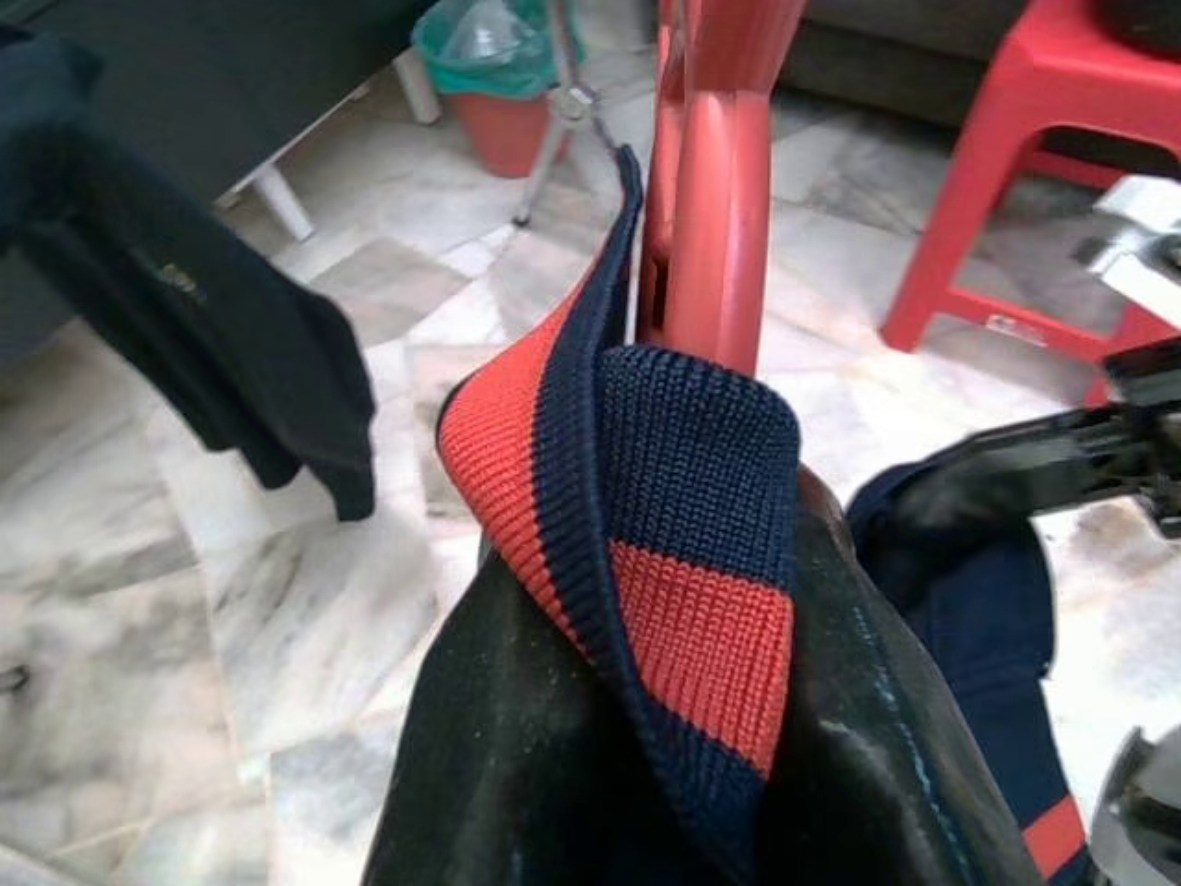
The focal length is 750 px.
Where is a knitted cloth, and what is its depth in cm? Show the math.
Pixel: (624, 475)
Edge pixels: (541, 605), (798, 446)
Apparent size = √((798 - 541)² + (605 - 446)²) = 302 px
Actual size ≈ 2.6 cm
Depth = focal length × actual size / apparent size = 750 × 2.6 / 302 = 6.5 cm
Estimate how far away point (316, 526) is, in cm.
104.4
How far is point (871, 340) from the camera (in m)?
1.116
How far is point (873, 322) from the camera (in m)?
1.134
